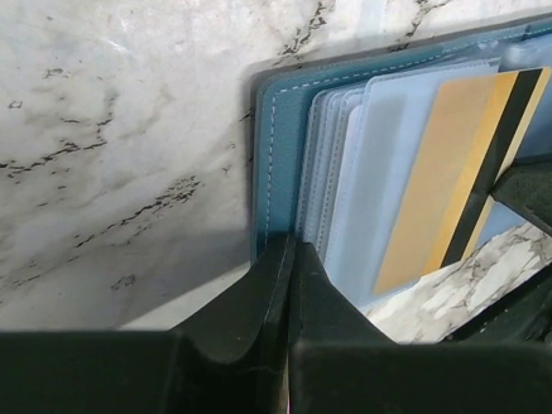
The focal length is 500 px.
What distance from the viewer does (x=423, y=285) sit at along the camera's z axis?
0.233m

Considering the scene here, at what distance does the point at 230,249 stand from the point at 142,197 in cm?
3.5

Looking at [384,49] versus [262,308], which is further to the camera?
[384,49]

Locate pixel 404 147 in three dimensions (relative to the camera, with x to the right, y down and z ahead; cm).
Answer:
(3.7, -1.7, 13.9)

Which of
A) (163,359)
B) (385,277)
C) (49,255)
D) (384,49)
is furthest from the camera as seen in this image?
(385,277)

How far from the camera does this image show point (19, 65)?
8.9 cm

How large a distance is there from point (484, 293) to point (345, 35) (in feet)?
0.706

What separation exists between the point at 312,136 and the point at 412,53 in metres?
0.038

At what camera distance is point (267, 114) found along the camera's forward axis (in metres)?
0.117

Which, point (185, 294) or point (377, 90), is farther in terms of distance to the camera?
point (185, 294)

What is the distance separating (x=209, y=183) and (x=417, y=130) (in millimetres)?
60

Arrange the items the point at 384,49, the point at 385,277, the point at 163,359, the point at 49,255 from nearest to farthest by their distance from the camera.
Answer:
the point at 163,359 → the point at 49,255 → the point at 384,49 → the point at 385,277

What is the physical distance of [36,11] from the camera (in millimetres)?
85

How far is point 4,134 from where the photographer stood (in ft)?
0.308

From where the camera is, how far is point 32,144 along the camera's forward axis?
0.320ft

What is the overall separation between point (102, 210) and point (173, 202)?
0.017 meters

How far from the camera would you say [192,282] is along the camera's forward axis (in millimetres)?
143

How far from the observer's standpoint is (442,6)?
0.450 ft

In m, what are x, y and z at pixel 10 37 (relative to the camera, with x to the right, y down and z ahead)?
(-0.045, -0.029, 0.086)

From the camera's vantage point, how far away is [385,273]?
0.176m

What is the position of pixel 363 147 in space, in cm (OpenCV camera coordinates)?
(2.3, -1.6, 13.0)

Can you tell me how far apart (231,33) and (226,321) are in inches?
2.40
